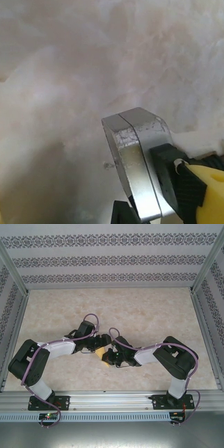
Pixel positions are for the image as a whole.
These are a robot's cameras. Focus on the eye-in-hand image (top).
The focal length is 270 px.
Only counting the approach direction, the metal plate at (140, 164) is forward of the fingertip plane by 1.3 cm.
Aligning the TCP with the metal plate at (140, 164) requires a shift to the right.
